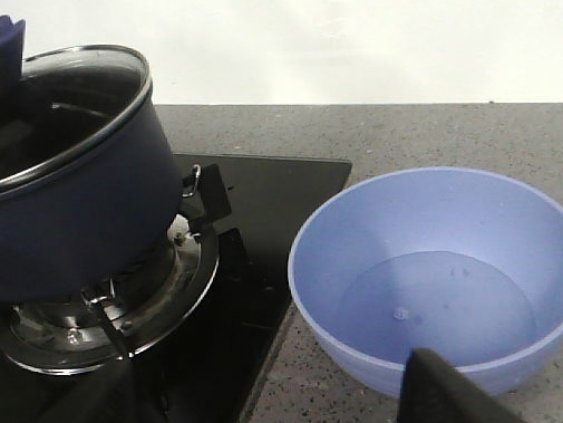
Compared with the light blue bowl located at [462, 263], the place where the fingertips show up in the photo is lower.
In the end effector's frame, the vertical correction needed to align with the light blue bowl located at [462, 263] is 0.053 metres down.
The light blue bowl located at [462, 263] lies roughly 0.233 metres from the fingertips.
